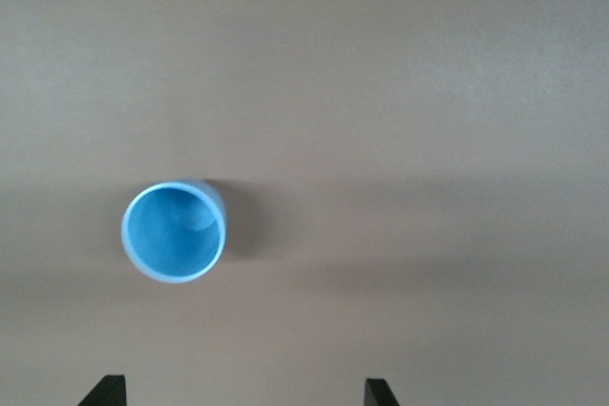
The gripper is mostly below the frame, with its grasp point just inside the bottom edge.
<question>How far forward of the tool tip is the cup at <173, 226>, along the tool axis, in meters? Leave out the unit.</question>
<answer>0.257</answer>
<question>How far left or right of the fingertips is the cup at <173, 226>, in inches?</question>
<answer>3.6 left</answer>
